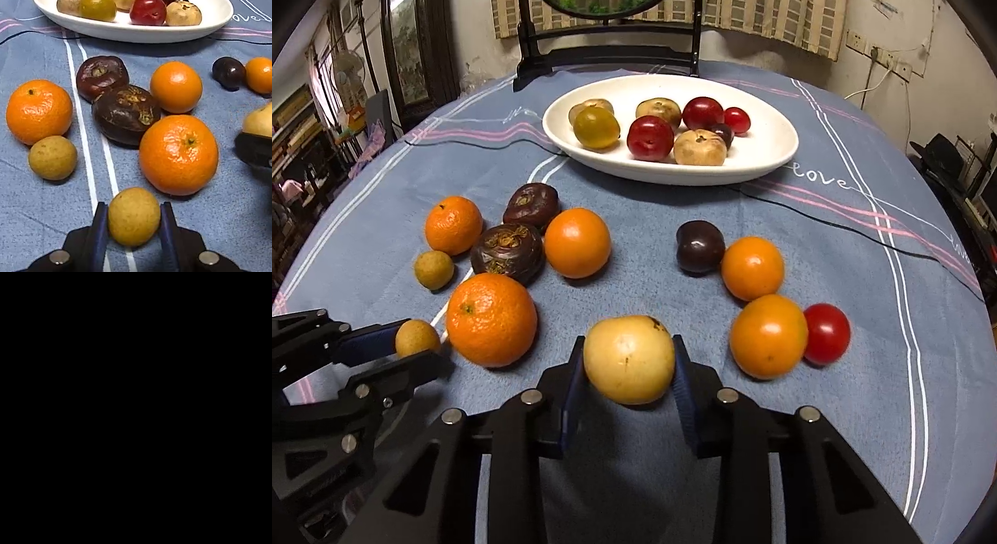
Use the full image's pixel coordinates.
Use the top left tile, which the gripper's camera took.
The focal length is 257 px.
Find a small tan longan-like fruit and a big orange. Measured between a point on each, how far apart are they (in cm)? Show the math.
Small tan longan-like fruit: at (133, 215), depth ≈ 10.8 cm
Big orange: at (178, 154), depth ≈ 12.8 cm
Gap across the image ≈ 3.4 cm
Depth gap = 12.8 - 10.8 = 2.0 cm
Distance = √(gap across the image² + depth gap²) = √(3.4² + 2.0²) = 3.9 cm
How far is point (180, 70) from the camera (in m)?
0.177
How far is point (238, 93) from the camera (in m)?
0.219
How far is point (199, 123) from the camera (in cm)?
14.2
